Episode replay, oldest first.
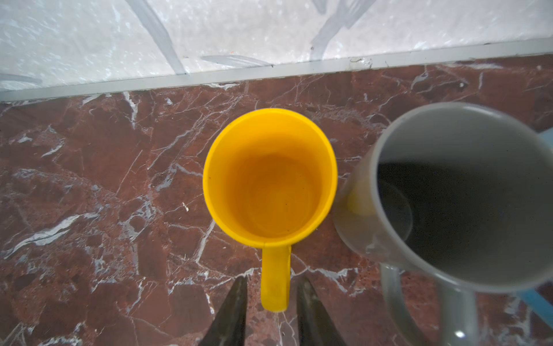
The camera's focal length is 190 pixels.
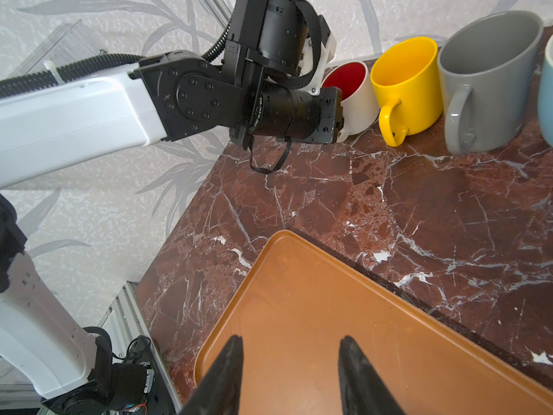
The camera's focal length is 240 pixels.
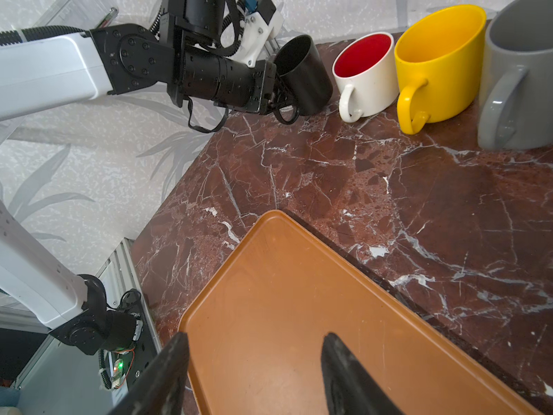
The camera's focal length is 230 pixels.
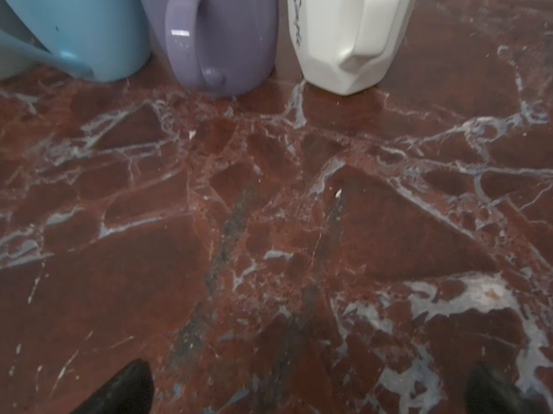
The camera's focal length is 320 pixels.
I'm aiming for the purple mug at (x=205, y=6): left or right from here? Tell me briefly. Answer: Should be left.
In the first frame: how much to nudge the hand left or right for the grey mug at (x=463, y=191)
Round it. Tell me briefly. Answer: It comes to 5 inches to the right.
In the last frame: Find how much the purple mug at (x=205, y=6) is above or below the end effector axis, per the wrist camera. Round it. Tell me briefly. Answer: 4 inches up in the wrist view.
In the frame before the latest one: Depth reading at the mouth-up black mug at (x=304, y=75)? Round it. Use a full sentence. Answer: The camera is 15 inches from the mouth-up black mug at (x=304, y=75).
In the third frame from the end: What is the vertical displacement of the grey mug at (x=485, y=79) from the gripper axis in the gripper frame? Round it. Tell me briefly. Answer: Around 3 inches up, I think.
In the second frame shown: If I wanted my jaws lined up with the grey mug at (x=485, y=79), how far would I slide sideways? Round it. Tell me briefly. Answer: 8 inches to the right, approximately.
